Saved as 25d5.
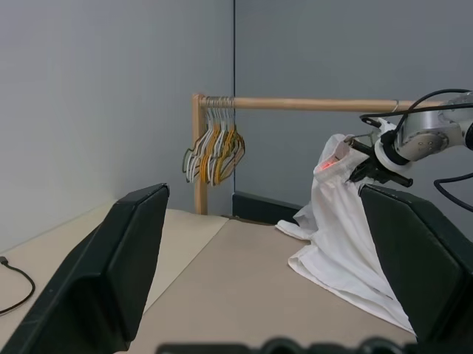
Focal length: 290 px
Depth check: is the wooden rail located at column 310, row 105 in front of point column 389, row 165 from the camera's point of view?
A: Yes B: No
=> B
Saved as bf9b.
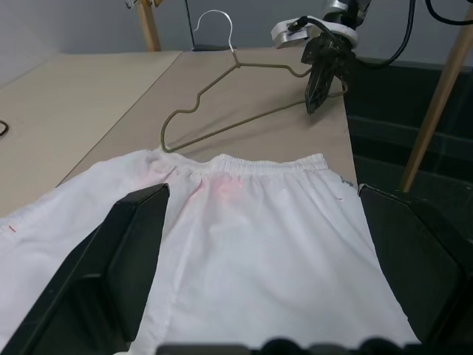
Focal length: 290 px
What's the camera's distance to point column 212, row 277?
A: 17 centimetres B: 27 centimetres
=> B
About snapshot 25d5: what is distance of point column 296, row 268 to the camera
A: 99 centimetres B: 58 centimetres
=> B
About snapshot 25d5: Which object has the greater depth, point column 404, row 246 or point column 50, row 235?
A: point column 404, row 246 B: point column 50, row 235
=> B
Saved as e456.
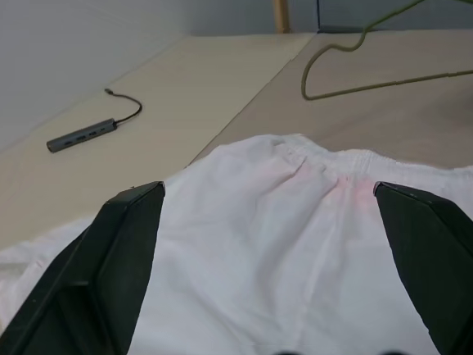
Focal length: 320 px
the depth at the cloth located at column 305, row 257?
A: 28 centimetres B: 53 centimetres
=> A
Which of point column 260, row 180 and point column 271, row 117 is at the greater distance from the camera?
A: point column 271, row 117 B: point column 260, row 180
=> A
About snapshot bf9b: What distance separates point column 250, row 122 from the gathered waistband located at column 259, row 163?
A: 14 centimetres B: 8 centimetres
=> A
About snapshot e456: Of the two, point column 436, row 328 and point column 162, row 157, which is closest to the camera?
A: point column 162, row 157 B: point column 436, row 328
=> B
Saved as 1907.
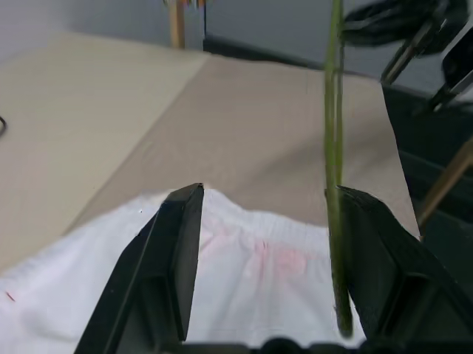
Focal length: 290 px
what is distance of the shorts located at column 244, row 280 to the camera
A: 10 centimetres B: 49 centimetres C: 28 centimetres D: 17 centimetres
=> C
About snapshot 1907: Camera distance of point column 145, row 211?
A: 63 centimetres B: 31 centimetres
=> B
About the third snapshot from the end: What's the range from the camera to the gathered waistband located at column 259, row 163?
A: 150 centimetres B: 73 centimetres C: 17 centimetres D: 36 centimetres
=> D
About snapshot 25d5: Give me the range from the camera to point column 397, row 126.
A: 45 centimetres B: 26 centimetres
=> A
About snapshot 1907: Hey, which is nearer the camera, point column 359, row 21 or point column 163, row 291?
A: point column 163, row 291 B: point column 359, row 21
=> A
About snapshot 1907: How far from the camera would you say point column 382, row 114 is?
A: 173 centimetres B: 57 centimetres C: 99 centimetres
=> B
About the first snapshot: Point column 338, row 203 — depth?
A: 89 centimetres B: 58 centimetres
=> B
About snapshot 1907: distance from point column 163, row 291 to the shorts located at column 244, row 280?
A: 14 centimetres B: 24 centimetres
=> B
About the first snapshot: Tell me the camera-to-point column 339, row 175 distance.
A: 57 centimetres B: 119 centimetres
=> A
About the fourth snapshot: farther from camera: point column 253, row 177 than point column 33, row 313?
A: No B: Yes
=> B
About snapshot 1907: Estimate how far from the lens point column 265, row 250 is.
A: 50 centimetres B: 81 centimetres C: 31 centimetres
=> C
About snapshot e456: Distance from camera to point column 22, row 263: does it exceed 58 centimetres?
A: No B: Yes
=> A
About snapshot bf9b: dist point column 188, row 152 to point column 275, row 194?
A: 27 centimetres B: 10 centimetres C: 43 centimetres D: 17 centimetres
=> D
